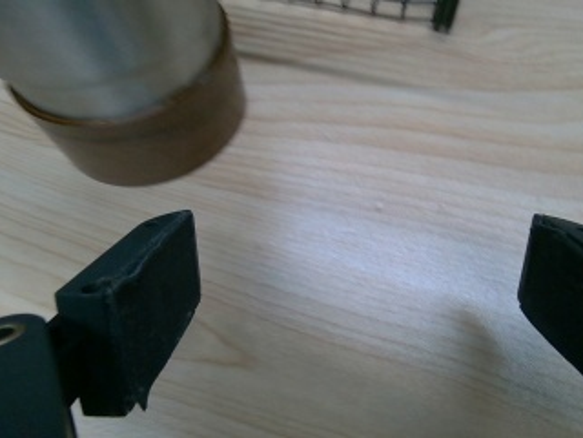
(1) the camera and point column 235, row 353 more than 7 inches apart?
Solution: No
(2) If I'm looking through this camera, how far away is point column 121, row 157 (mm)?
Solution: I'd say 128 millimeters.
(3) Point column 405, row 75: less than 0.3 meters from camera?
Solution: Yes
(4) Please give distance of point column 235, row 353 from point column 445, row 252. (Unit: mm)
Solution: 68 millimeters or so.
